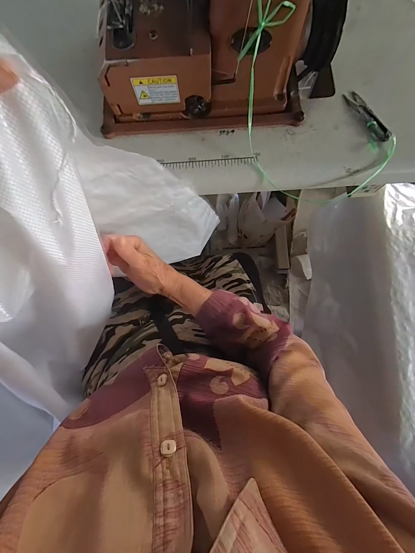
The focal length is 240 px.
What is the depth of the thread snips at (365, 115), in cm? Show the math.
Endpoints: (346, 93), (387, 141)
Physical size ≈ 9.9 cm
Size in pixels = sqrt((387 - 346)^2 + (141 - 93)^2) = 63 px
Depth = focal length * physical size / size in pixels = 240 * 9.9 / 63 = 37.7 cm
